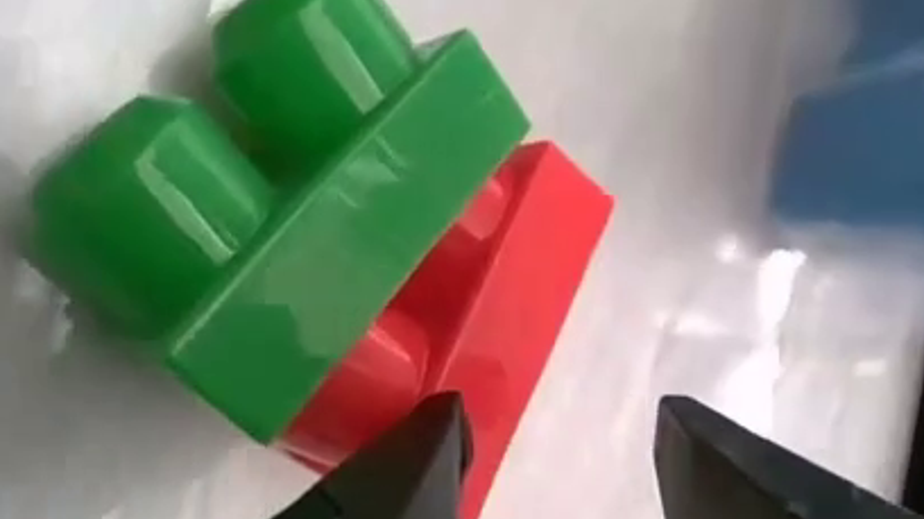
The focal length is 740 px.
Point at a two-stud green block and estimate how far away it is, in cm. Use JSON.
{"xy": [238, 252], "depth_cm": 9.0}
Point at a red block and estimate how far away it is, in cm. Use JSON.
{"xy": [465, 332], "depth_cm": 11.6}
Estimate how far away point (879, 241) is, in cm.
20.1
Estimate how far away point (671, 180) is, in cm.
16.8
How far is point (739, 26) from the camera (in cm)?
17.9
